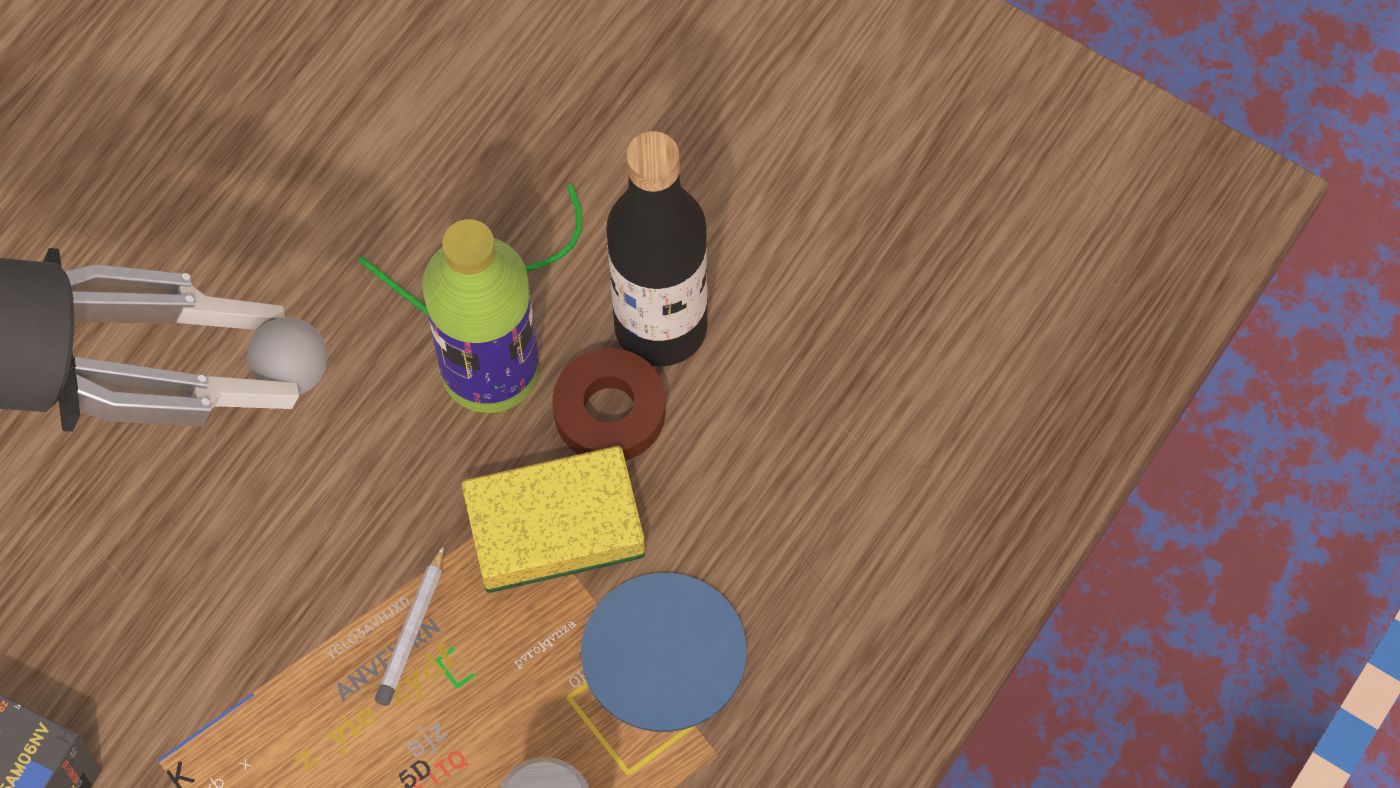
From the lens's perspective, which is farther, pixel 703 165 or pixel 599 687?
pixel 703 165

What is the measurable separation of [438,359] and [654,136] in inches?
9.48

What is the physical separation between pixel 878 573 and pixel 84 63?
63.7cm

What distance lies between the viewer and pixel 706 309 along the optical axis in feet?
6.286

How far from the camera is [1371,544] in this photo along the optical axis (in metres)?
2.846

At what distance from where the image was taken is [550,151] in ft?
6.557

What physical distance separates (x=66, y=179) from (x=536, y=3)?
334 millimetres

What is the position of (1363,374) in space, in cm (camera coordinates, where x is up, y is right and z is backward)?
(1.9, 63.8, -291.6)

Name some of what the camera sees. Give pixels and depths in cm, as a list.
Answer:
- coaster (663,652): 185.5 cm
- sponge (553,519): 186.2 cm

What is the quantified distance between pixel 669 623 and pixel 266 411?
29.5 cm

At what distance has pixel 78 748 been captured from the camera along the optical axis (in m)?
1.775

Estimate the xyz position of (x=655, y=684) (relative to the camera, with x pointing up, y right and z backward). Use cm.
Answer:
(-17.7, -2.7, -184.6)

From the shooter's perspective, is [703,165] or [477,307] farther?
[703,165]

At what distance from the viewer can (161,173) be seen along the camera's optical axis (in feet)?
6.543

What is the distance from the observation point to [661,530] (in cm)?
189.2

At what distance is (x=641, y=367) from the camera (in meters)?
1.915

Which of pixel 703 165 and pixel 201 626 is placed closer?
pixel 201 626

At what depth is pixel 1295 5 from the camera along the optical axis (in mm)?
3079
